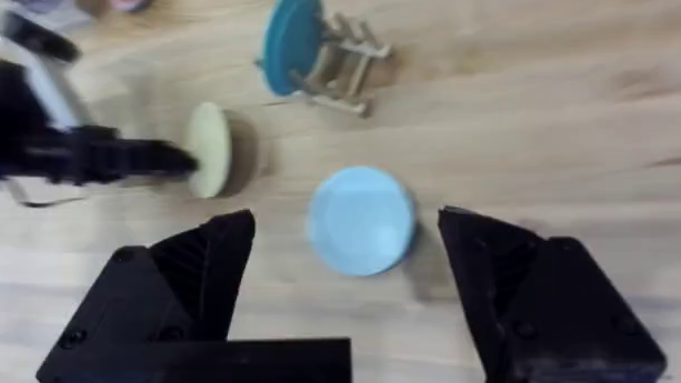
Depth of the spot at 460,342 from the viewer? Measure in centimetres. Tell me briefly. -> Relative to the camera, the spot at 460,342 sits at a depth of 38 centimetres.
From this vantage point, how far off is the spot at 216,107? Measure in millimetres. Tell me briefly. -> Seen from the camera, the spot at 216,107 lies at a depth of 478 millimetres.
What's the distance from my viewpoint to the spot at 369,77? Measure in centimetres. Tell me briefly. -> Along the camera's viewing axis, the spot at 369,77 is 45 centimetres out.
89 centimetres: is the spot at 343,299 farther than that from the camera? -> No
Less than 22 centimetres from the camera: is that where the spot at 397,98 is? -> No
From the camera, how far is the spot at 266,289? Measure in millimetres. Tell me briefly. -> Along the camera's viewing axis, the spot at 266,289 is 464 millimetres out.
